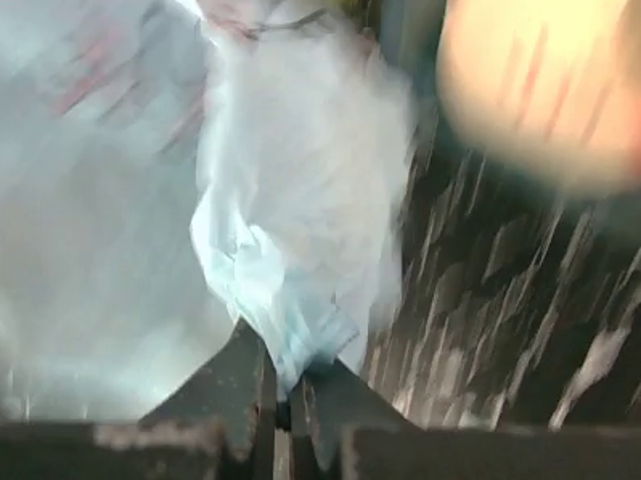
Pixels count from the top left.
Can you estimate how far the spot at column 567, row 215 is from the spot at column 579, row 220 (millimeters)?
~8 mm.

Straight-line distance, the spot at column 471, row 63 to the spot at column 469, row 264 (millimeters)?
~147 mm.

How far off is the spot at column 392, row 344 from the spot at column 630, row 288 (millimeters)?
~167 mm.

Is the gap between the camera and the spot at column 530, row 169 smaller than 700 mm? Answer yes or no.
Yes.

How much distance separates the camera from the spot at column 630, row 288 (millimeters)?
~437 mm.

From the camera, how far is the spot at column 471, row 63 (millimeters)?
~464 mm.

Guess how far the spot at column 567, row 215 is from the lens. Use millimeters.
~455 mm.

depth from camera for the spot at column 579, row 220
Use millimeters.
~452 mm.

